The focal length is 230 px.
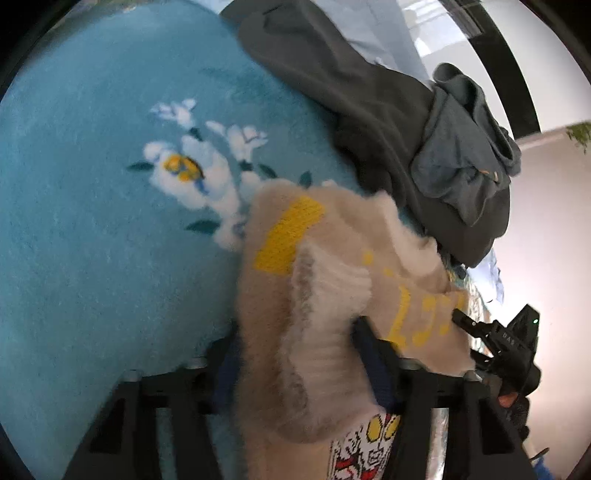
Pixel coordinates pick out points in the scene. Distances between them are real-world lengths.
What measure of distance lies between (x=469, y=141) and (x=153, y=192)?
0.360 meters

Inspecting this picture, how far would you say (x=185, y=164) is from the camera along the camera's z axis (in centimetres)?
12.4

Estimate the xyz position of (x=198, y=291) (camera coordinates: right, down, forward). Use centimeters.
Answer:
(-5.5, 1.8, 11.5)

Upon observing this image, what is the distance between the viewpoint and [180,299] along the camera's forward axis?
0.108 meters

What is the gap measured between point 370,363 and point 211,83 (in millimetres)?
244

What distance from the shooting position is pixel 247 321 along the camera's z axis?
10.9 centimetres

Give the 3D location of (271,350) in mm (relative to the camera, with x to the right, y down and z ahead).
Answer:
(-13, 46, 106)

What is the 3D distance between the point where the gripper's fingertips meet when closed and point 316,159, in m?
0.151

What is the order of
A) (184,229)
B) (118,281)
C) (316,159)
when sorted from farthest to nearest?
1. (316,159)
2. (184,229)
3. (118,281)

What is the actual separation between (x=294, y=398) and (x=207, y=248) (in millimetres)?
95

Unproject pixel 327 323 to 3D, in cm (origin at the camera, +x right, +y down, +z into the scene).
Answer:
(1.5, 3.3, 11.1)

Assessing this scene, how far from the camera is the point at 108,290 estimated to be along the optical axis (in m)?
0.084

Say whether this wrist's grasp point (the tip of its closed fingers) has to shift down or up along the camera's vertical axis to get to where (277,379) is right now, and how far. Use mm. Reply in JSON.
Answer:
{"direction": "down", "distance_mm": 25}

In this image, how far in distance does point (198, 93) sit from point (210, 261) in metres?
0.149

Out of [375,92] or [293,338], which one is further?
[375,92]

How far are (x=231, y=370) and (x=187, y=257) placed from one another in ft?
0.216

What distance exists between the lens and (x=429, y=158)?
232mm

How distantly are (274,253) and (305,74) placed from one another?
0.728 ft

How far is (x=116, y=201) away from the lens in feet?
0.307

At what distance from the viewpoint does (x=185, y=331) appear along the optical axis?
105 millimetres

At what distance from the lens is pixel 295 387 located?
99mm

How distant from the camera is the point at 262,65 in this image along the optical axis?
179 millimetres

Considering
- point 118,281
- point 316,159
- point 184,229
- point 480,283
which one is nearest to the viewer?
point 118,281

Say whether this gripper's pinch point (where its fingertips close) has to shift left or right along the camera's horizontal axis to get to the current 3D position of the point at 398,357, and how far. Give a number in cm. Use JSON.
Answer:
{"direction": "right", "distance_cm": 4.2}

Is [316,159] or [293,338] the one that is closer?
[293,338]

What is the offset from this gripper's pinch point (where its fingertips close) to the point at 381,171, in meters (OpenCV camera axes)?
(0.091, -0.129, 0.090)

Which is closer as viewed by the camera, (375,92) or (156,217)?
(156,217)
